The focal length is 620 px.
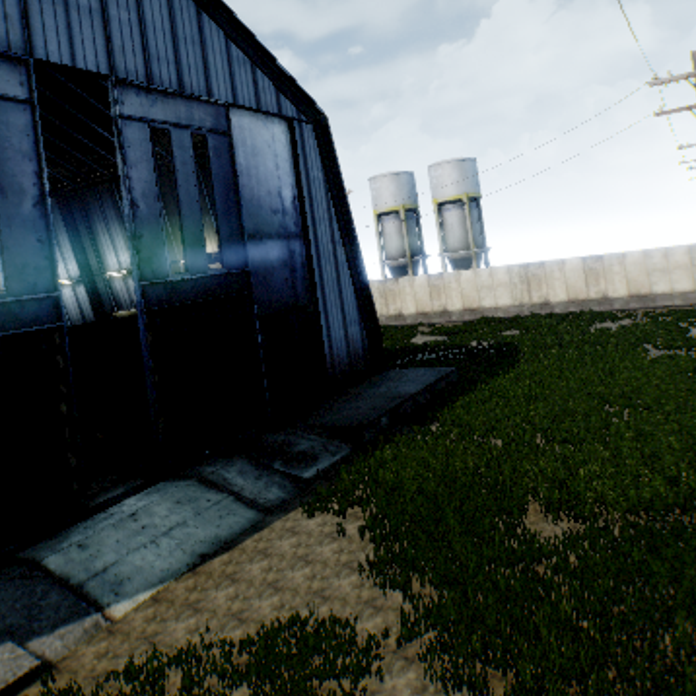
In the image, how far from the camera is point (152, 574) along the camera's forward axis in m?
12.7

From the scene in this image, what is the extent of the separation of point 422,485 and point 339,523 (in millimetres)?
2497

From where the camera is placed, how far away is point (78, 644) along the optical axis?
35.8 ft

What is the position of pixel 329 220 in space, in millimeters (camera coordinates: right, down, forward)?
(-763, -5226, 24606)

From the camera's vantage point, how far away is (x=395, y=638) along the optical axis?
964cm

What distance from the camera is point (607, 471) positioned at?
14.2 m

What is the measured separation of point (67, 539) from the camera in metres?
13.5

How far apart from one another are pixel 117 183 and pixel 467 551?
2635 centimetres

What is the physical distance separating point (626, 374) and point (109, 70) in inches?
770

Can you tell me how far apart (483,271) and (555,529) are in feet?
110

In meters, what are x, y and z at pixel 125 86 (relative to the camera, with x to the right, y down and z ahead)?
(-5.97, -7.00, 15.57)

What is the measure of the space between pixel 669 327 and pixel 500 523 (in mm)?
21906

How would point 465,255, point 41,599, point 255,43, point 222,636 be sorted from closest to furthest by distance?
point 222,636 < point 41,599 < point 255,43 < point 465,255

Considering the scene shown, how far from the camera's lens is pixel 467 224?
50422mm

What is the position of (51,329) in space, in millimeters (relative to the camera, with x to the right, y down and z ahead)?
(-6651, -474, 13832)

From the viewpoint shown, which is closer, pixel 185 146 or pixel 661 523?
pixel 661 523

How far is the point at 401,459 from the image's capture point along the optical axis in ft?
54.7

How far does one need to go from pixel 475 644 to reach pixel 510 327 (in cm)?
3206

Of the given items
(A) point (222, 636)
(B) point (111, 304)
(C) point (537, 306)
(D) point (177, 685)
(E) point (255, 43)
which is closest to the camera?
(D) point (177, 685)

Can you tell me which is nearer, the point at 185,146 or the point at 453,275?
the point at 185,146

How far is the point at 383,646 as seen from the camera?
971 cm

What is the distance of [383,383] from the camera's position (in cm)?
2476
